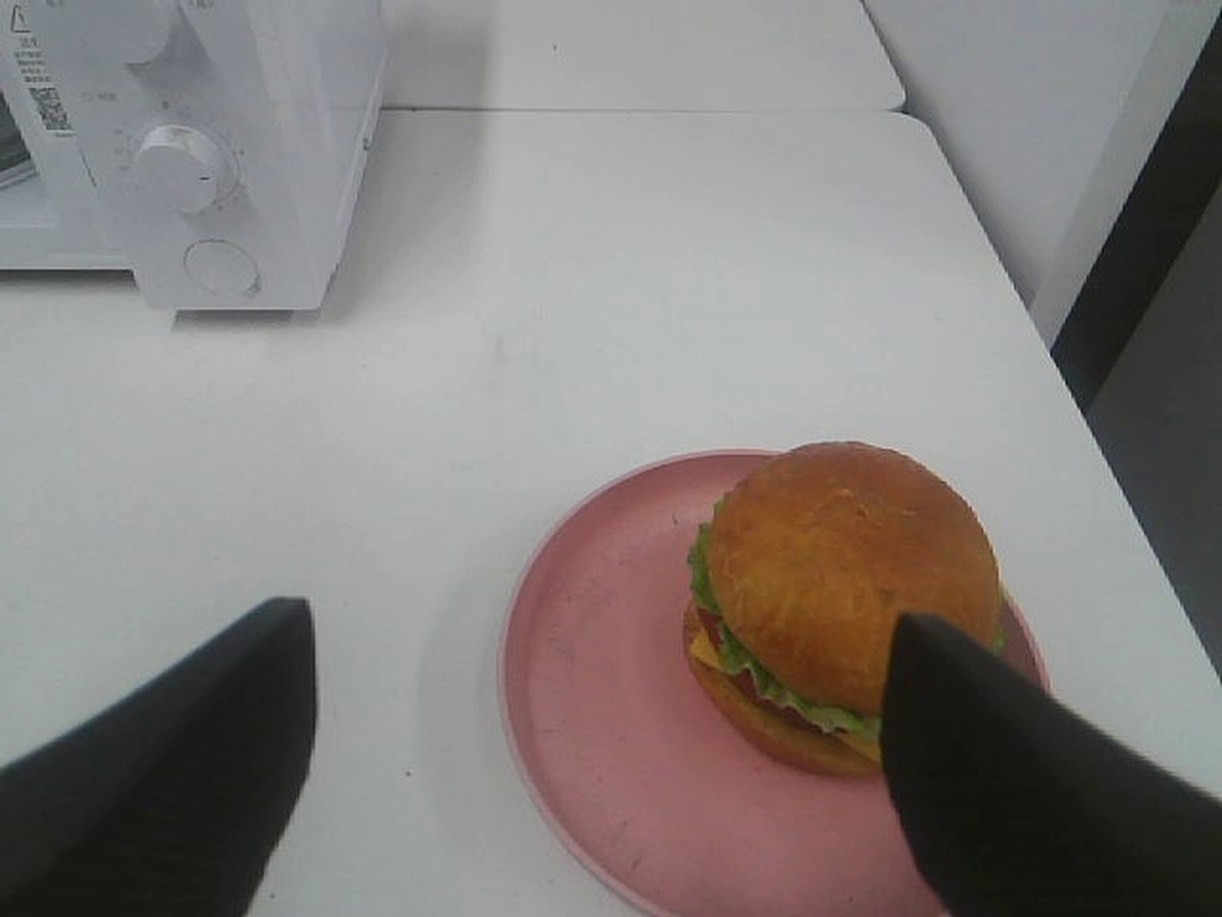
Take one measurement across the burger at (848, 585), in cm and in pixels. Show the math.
True size ≈ 11.6 cm
Endpoints: (722, 710), (948, 488)
Size in the image = sqrt((948 - 722)^2 + (710 - 488)^2) = 317 px
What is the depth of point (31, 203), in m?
0.485
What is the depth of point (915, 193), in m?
0.636
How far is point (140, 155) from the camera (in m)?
0.432
